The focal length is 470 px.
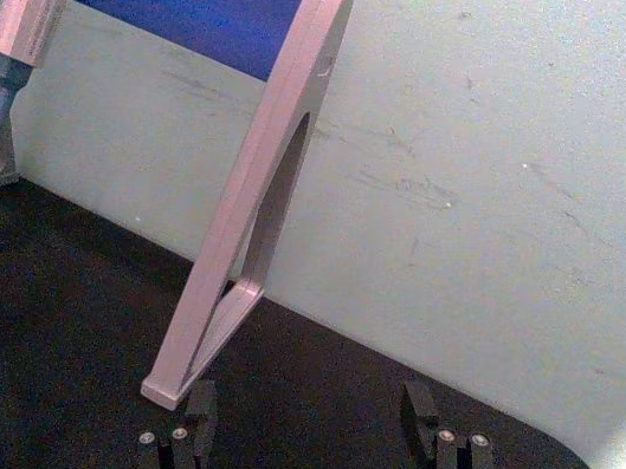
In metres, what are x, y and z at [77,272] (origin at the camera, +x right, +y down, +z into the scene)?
(-0.192, 0.031, 0.368)

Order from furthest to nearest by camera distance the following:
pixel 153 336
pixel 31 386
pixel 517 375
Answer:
pixel 517 375
pixel 153 336
pixel 31 386

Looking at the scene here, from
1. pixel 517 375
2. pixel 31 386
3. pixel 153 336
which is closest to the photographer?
pixel 31 386

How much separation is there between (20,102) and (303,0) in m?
0.345

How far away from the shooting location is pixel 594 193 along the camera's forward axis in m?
0.365

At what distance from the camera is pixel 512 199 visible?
37.8cm

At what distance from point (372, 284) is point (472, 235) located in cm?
9.5

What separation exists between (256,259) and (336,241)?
7.4cm

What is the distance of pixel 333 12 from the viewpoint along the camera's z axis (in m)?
0.249

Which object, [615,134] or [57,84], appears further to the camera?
[57,84]

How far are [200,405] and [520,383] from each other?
14.31 inches

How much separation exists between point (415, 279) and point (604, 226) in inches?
5.86

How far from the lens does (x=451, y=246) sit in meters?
0.399

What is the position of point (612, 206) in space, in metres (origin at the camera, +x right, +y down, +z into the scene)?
(0.227, -0.021, 0.365)

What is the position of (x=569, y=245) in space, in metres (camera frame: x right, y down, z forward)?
(0.204, 0.009, 0.380)

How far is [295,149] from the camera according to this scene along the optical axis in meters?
0.324

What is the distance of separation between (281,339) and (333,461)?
117 mm

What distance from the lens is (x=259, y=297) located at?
1.355 ft

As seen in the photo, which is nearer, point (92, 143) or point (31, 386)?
point (31, 386)

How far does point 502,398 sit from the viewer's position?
16.90 inches

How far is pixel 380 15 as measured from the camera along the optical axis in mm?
356

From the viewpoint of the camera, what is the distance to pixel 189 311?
0.917 ft

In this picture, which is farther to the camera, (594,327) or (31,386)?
(594,327)
